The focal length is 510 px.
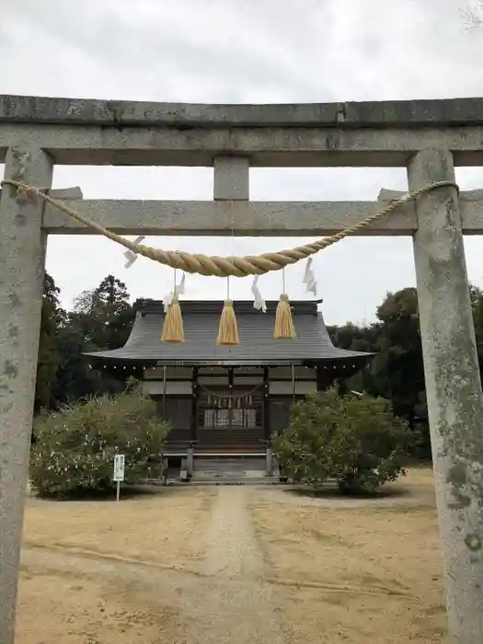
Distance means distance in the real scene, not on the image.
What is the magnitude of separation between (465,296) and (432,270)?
10.9 inches

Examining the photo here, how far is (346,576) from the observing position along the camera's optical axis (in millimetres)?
5672

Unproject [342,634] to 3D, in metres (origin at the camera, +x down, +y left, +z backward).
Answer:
(2.46, -0.80, -4.02)

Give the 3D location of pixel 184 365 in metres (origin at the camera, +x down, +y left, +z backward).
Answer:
(1.59, 2.08, -18.61)

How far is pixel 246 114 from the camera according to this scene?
3625 mm

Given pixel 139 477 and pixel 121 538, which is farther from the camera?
pixel 139 477

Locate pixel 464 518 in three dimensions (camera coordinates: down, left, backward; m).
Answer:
(1.20, -1.36, -3.13)

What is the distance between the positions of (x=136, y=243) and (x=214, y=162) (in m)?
0.92

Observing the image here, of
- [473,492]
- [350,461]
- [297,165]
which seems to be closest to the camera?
[473,492]

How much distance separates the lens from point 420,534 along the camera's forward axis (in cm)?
830

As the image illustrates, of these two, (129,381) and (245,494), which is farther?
(129,381)

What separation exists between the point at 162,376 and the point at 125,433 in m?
6.02

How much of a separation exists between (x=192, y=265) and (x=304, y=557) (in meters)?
4.93

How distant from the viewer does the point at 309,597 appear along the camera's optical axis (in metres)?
4.92

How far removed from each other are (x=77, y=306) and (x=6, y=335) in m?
49.8

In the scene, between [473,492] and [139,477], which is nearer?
[473,492]

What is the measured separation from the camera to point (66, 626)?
13.6 feet

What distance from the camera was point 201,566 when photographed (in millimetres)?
6168

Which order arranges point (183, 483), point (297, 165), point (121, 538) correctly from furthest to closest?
point (183, 483)
point (121, 538)
point (297, 165)

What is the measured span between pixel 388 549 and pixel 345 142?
5793 millimetres

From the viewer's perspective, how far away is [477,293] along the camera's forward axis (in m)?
31.6

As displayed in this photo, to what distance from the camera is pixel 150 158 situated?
3785 mm

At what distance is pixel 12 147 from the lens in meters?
3.57
